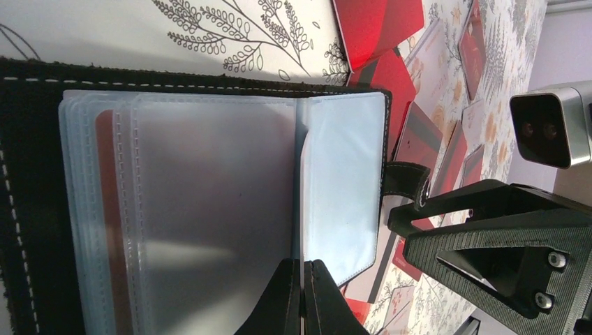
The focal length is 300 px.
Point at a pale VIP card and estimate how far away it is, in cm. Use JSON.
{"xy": [426, 63], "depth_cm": 20.6}
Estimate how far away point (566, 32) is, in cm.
65.4
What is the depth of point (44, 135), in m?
0.061
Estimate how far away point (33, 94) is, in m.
0.059
